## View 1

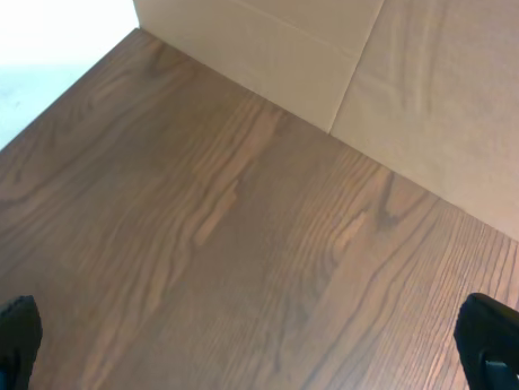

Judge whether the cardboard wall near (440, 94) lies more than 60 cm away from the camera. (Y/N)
N.
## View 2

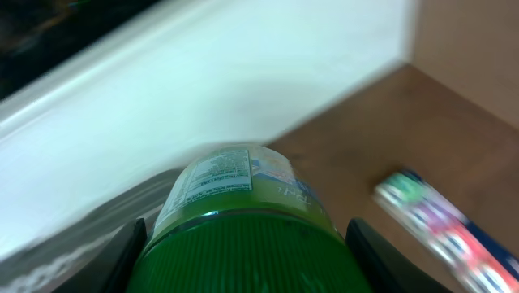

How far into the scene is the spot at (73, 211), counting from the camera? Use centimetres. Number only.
55.5
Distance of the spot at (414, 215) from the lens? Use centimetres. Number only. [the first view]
56.4
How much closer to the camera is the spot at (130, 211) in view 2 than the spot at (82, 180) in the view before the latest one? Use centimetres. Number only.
20.1
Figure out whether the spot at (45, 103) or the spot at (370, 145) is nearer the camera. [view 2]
spot at (45, 103)
